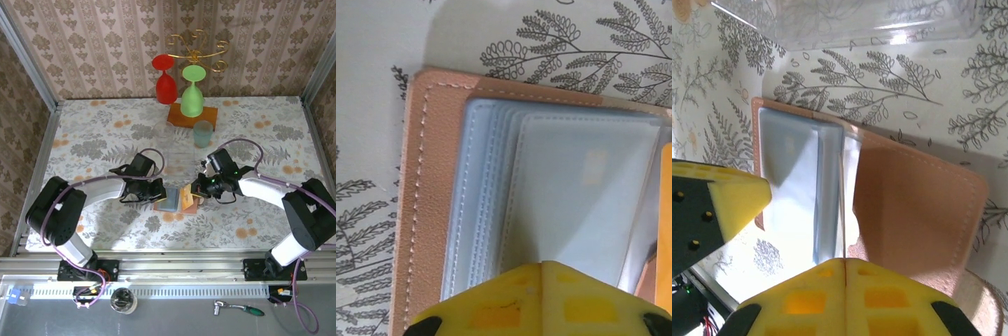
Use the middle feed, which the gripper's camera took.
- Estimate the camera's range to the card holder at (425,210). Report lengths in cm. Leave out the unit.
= 8.5
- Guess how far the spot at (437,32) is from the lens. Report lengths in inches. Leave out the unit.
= 2.9
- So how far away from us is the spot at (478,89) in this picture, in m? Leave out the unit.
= 0.080
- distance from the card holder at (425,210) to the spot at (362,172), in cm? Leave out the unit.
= 1.8
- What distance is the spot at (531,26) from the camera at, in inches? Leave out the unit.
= 3.3
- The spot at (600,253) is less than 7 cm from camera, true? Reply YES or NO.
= NO
